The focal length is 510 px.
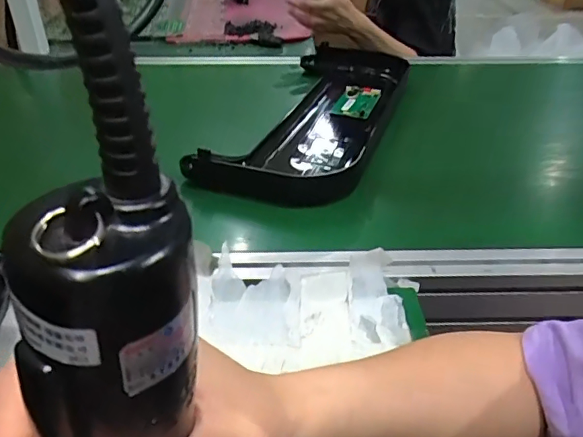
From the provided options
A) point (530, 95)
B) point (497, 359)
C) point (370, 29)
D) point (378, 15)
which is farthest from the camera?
point (378, 15)

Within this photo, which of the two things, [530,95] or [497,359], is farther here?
[530,95]

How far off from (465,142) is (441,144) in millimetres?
47

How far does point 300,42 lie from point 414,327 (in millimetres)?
828

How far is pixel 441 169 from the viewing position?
1.069 metres

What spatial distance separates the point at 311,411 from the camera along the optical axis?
20.8 centimetres

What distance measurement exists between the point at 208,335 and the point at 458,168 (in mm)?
808

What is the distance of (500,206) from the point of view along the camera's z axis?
1.077 meters

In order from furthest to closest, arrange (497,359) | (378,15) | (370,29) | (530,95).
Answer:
1. (378,15)
2. (370,29)
3. (530,95)
4. (497,359)

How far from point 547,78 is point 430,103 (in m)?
0.211

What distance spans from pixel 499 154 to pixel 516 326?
581 millimetres

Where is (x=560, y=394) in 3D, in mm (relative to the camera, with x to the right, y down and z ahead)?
(155, 101, 291)

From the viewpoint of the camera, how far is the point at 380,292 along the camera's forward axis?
1.475 feet

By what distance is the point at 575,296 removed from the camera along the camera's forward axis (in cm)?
48.9

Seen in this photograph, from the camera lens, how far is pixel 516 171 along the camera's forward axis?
101.7 cm

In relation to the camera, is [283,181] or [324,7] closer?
[283,181]

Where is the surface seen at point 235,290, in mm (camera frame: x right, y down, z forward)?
(-50, 64, 452)

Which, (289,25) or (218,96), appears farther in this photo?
(289,25)

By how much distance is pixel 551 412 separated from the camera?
29.1cm

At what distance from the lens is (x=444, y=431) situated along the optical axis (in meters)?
0.265

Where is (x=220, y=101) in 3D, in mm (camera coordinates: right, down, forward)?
(-135, -223, 965)

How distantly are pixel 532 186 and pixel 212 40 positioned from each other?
72.7 cm

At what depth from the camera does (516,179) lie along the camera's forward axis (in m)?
1.036
